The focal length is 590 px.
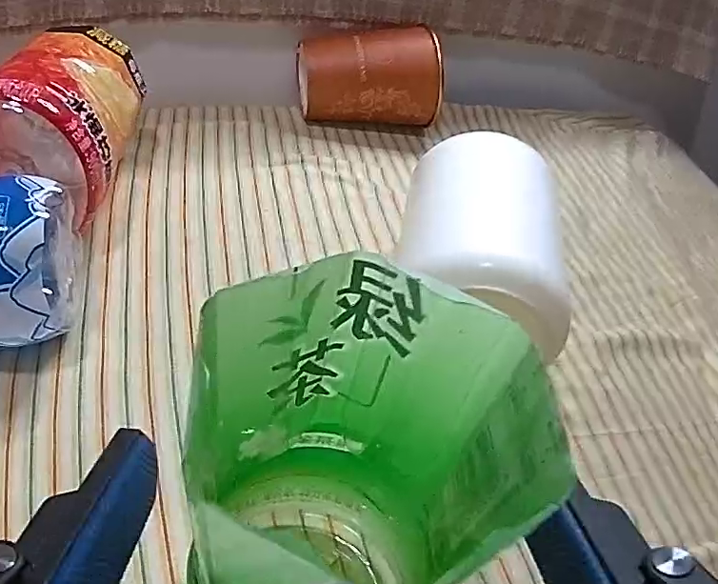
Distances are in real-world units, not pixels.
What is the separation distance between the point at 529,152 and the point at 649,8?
11.69 inches

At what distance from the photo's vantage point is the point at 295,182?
1.050 feet

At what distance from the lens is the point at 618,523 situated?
3.36 inches

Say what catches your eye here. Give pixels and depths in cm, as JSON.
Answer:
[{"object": "green cut-bottle cup", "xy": [370, 460], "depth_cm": 13.8}, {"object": "red cup", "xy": [48, 116], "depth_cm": 19.8}, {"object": "white cup", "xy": [489, 241], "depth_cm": 20.1}]

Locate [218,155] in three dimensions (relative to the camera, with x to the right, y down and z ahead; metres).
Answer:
(-0.081, -0.079, 0.326)

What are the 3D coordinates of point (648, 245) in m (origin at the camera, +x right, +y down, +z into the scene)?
(0.189, -0.030, 0.348)

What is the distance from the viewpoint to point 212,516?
70 millimetres

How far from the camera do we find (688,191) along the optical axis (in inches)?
16.29

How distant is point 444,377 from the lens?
0.114 metres

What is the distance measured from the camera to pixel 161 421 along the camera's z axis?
0.202 m

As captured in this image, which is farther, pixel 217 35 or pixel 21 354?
pixel 217 35

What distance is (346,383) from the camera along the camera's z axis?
124 millimetres

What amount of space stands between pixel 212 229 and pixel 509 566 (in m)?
0.203

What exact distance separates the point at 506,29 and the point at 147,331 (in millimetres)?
339

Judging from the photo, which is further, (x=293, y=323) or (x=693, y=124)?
(x=693, y=124)

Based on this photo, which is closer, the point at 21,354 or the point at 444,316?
the point at 444,316

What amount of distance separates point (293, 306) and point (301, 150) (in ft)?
0.844

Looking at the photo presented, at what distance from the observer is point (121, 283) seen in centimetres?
24.5
